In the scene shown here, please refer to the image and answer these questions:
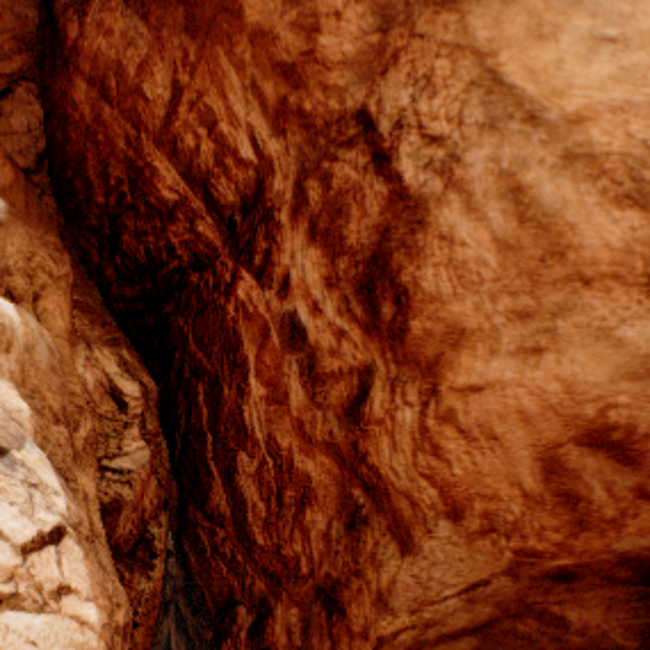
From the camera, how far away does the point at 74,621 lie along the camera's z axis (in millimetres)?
6076

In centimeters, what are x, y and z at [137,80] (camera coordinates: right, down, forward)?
(-442, -546, 1758)

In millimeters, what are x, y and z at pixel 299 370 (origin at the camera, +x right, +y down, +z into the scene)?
(-581, 987, 15030)

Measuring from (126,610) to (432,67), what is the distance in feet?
32.9

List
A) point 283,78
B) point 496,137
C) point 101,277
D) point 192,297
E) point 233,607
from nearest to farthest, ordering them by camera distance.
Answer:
point 496,137 → point 283,78 → point 233,607 → point 192,297 → point 101,277

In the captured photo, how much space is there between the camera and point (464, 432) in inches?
516

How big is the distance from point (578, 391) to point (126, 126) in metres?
11.8

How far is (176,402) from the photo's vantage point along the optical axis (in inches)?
726

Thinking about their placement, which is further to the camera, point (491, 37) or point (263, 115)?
point (263, 115)

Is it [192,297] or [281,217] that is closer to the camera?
[281,217]

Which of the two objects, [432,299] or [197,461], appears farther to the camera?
[197,461]

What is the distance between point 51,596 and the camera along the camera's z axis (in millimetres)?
6008

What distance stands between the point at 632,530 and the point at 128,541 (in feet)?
32.3

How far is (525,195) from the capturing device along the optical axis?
12780 mm

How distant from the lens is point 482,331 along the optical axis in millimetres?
13168

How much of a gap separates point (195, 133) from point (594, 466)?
1068 cm

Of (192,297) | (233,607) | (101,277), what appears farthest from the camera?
(101,277)

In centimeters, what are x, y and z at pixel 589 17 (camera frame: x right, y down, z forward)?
(385, -452, 1329)

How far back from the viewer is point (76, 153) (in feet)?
63.6

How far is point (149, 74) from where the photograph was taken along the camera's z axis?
1740cm

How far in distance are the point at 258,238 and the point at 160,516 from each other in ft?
22.9

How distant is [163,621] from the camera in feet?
62.1

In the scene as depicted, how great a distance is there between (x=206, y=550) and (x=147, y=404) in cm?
392
